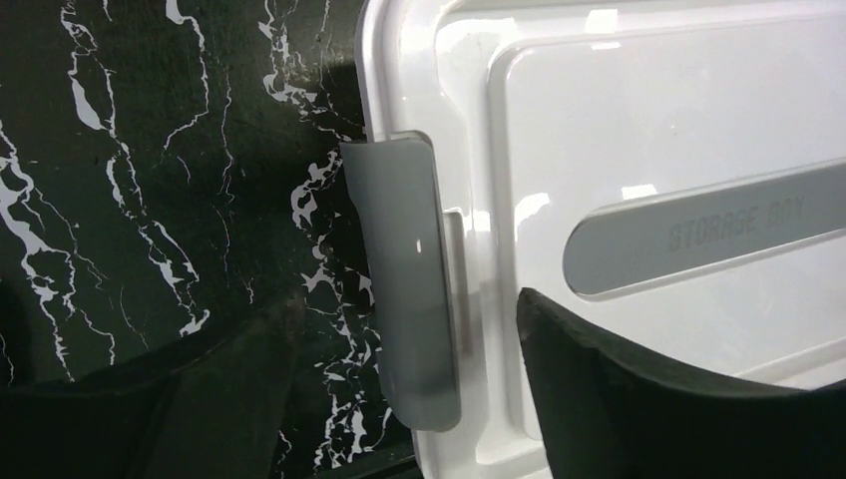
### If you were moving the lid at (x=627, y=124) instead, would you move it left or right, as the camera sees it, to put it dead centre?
Left

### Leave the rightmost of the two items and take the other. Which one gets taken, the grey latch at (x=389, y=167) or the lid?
The grey latch

